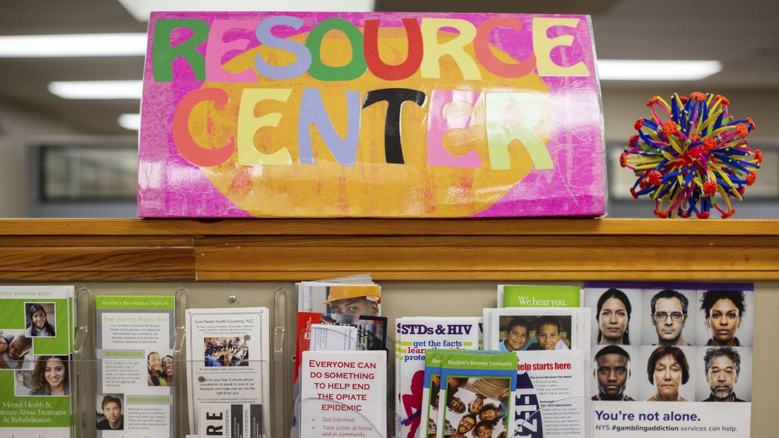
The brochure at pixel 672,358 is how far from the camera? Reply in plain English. That's 80.5 cm.
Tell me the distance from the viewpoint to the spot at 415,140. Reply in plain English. The camera is 76.9 cm from the spot at 415,140.
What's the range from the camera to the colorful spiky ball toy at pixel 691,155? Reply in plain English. Roughly 78.2 cm from the viewpoint.
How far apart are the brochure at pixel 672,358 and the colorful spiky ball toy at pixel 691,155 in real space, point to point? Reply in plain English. Estimated: 25.2 cm.
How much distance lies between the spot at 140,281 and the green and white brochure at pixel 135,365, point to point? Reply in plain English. They're about 10.2 cm apart.
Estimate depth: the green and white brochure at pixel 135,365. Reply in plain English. Depth: 78.4 cm.
